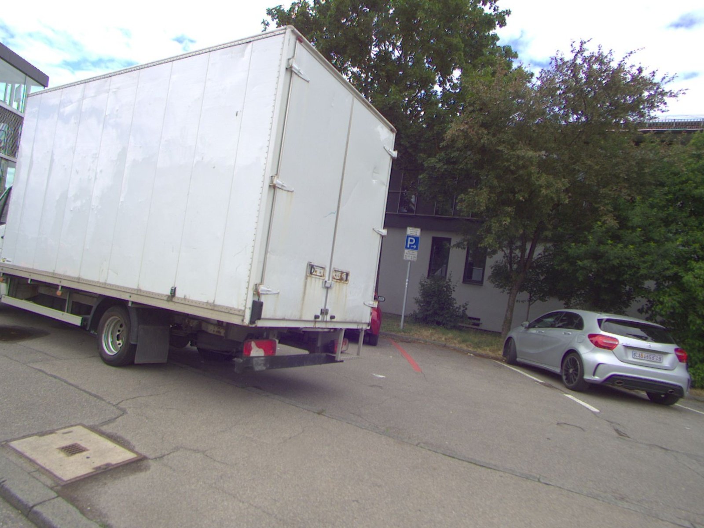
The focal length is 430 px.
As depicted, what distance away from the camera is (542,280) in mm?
17066

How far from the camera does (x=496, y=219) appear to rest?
36.0 ft

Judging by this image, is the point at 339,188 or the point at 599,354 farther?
the point at 599,354

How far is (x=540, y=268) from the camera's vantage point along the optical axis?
14.0 meters

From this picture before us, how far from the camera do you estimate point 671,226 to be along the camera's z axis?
38.5 ft

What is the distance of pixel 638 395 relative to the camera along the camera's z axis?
841 cm

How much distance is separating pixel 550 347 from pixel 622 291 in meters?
4.14

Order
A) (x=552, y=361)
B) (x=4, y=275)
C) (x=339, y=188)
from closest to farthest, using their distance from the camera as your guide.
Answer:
(x=339, y=188), (x=4, y=275), (x=552, y=361)

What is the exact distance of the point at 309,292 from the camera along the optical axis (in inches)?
172

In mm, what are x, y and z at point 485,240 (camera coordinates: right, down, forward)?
(3443, -592, 11443)

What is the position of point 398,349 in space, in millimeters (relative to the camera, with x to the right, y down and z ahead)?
(1030, 1830, 9672)

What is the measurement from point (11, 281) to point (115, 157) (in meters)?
2.97

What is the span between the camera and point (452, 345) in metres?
12.4

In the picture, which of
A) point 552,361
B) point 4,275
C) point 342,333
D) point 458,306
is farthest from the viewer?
point 458,306

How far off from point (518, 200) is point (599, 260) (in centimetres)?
243

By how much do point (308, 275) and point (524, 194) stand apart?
7.95 metres

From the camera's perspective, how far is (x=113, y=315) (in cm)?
494

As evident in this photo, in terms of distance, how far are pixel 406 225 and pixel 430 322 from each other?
529cm

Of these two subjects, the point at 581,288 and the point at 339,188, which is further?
the point at 581,288

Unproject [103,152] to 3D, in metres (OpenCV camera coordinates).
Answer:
(-2.99, -1.29, 5.11)

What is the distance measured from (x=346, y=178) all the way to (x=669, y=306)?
9265mm

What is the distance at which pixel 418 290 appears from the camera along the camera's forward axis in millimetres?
19033

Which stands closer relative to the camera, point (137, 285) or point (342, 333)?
point (137, 285)
